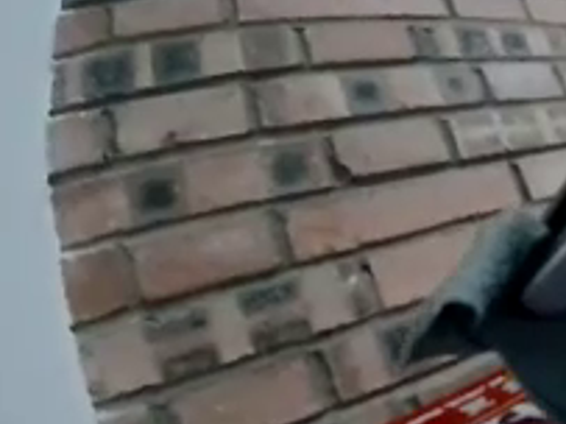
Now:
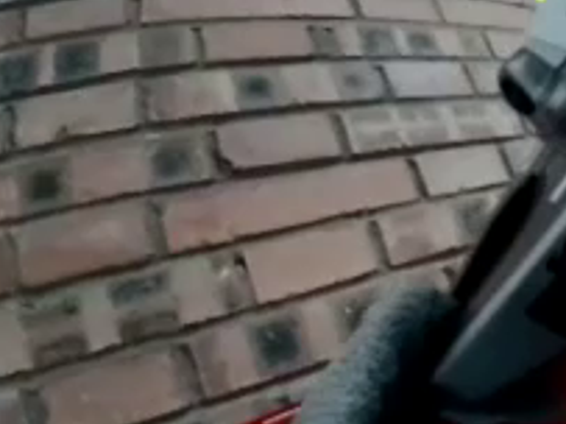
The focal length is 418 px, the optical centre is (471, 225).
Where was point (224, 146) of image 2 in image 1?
[340, 152]
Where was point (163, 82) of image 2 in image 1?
[270, 85]
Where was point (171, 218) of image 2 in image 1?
[295, 227]
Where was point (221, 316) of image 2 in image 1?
[352, 322]
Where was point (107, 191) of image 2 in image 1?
[226, 199]
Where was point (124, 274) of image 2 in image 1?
[252, 284]
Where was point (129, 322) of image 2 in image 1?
[261, 331]
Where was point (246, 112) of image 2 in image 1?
[358, 117]
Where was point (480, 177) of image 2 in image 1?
out of view
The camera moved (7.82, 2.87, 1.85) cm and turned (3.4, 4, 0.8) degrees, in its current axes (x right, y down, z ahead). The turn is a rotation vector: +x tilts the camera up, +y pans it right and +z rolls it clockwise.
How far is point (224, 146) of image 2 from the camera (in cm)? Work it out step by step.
Same point in image 1: (340, 152)
Lens distortion: too large to triangulate
Estimated depth ≈ 34.5 cm
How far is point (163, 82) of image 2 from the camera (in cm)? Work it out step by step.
Same point in image 1: (270, 85)
Lens distortion: too large to triangulate
Estimated depth ≈ 33.1 cm
